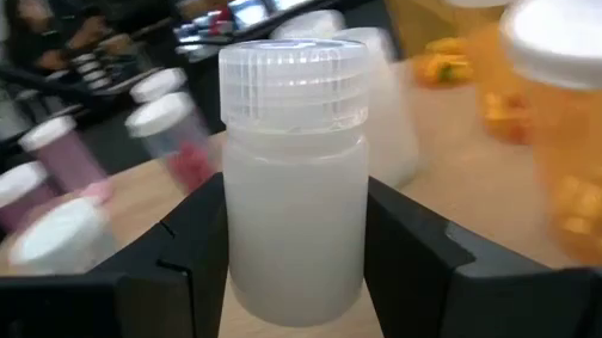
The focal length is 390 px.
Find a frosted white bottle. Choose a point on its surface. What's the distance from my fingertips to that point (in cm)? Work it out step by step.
Where the fingertips would meet: pixel (299, 194), depth ≈ 10.9 cm
Frosted white bottle: pixel (294, 202), depth ≈ 8.1 cm
Ahead = object depth - fingertip depth = 8.1 - 10.9 = -2.8 cm
Right of the fingertips ≈ -0.4 cm
Down from the fingertips ≈ -0.3 cm
Total distance = √(ahead² + right² + down²) = √((-2.8)² + (-0.4)² + (-0.3)²) = 2.8 cm
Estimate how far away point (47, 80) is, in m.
0.62
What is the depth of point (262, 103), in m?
0.08
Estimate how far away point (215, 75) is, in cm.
54.2
